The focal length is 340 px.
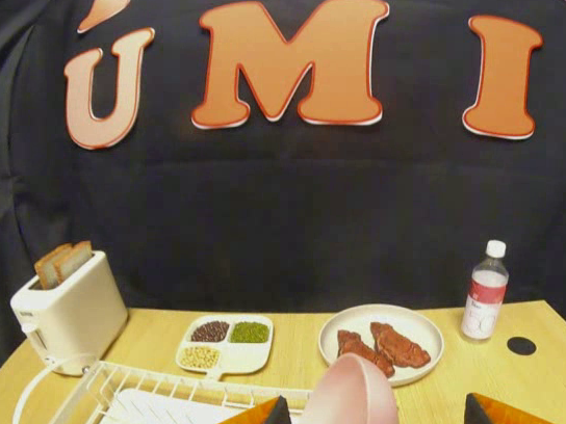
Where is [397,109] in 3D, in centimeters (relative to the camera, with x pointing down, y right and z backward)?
(-21.0, 18.5, -54.5)

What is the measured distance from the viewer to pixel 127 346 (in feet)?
1.682

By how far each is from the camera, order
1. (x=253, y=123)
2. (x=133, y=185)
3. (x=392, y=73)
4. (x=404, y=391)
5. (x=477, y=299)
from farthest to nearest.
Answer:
(x=133, y=185)
(x=253, y=123)
(x=392, y=73)
(x=477, y=299)
(x=404, y=391)

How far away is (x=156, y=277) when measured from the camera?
0.726 meters

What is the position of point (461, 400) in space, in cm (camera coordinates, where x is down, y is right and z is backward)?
(27.3, 21.5, -32.3)

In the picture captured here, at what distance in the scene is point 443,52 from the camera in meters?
0.498

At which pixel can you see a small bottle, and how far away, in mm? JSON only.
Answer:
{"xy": [485, 292], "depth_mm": 415}

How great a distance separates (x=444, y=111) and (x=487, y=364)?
1.608ft

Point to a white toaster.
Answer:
(70,311)

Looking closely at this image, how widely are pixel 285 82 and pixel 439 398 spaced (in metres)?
0.612

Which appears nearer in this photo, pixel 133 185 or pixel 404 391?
pixel 404 391

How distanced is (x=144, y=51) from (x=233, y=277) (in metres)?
0.583

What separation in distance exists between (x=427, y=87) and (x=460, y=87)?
0.062 metres

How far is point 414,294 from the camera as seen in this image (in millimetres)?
627

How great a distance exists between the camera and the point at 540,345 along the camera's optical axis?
0.398 metres

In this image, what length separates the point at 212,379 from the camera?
41.1 cm

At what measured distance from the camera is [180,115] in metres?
0.613

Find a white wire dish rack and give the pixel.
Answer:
[114,402]

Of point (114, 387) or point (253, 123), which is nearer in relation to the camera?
point (114, 387)

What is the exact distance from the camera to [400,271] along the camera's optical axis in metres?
0.620
